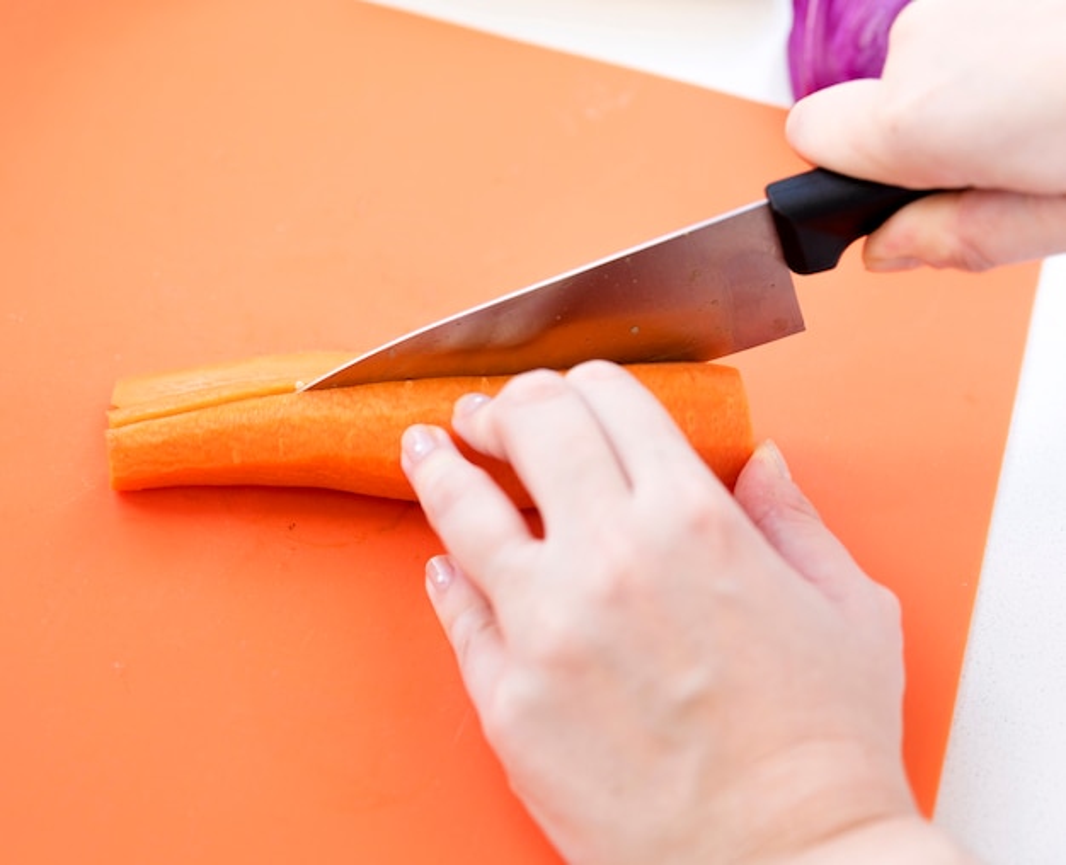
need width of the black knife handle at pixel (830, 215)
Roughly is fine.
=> ~2 centimetres.
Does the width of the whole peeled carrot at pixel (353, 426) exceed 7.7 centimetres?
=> No.
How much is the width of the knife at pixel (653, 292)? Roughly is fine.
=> ~3 centimetres.
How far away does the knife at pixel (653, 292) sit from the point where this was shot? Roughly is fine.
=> ~42 centimetres.
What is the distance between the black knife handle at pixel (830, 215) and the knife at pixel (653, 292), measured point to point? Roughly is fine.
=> ~5 centimetres.
